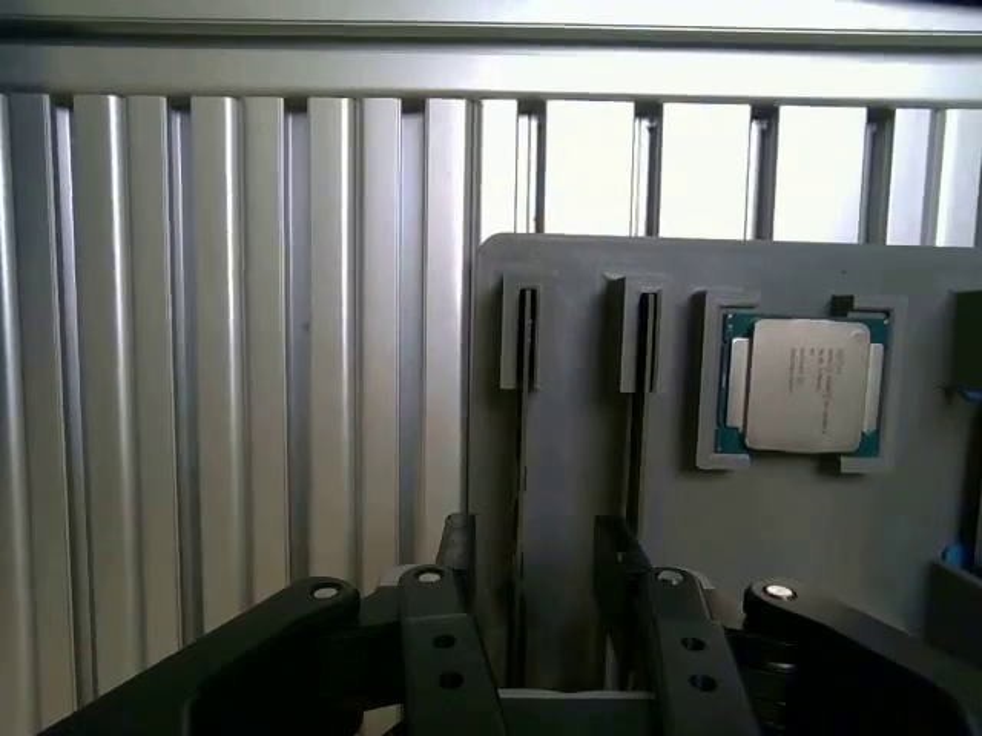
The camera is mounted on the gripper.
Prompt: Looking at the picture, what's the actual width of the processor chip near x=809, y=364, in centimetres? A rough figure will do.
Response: About 4 centimetres, judging by the image.

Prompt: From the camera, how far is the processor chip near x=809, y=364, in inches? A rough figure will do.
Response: I'd estimate 7 inches.

